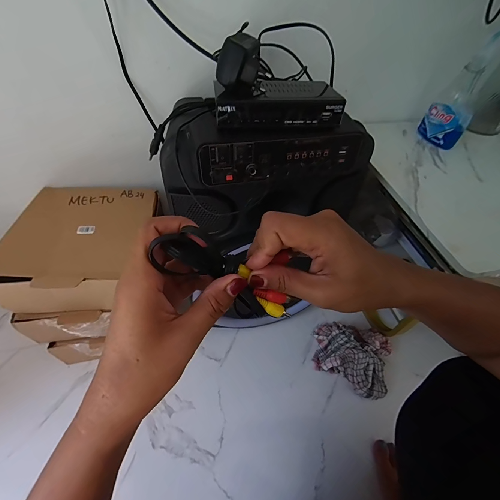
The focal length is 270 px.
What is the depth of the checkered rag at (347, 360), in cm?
64.9
